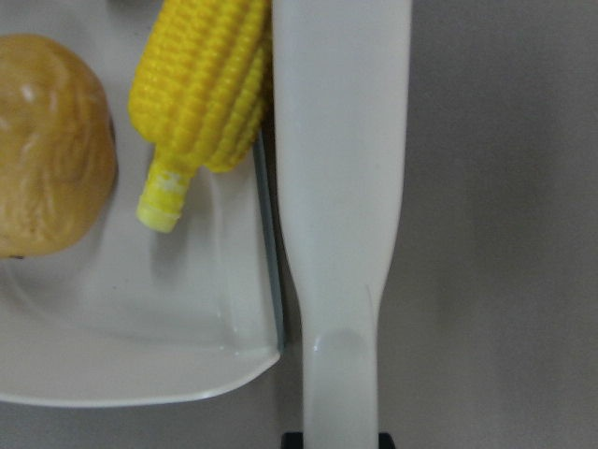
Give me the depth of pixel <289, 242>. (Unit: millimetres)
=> 133
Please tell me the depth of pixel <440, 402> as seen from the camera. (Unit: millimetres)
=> 196
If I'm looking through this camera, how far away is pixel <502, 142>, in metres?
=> 0.181
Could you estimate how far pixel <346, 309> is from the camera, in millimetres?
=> 128
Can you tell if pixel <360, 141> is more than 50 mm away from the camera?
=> Yes.
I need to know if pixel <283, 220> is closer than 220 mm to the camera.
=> Yes.
